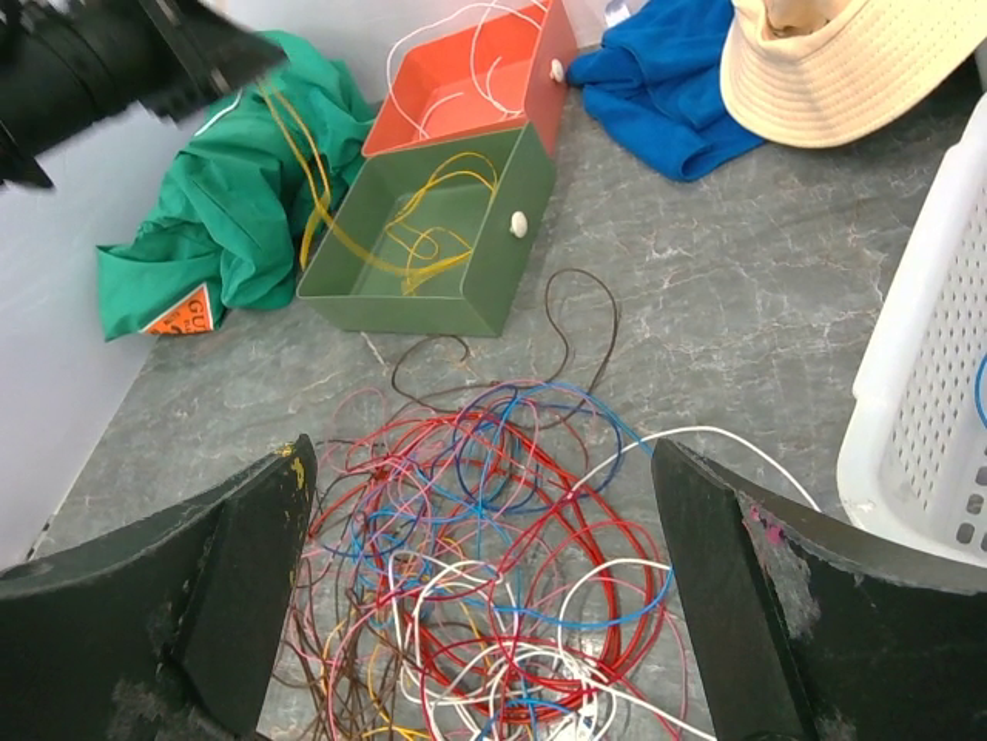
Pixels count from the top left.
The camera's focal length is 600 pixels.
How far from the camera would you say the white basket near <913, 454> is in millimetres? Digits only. 269
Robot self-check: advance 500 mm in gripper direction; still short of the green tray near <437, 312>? no
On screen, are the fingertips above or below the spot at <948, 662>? above
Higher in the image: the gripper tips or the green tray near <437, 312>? the green tray near <437, 312>
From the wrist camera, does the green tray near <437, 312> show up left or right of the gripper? left
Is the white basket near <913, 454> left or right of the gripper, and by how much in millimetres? right 193
